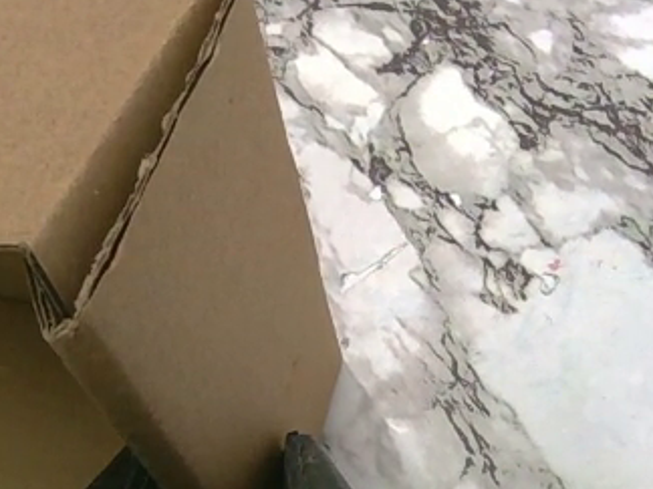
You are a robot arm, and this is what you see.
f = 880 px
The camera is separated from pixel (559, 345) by 17 cm.
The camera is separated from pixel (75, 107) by 9 cm.
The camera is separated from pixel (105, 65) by 9 cm.
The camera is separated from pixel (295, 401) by 14 cm.
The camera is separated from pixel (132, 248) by 9 cm.
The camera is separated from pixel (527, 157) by 20 cm.
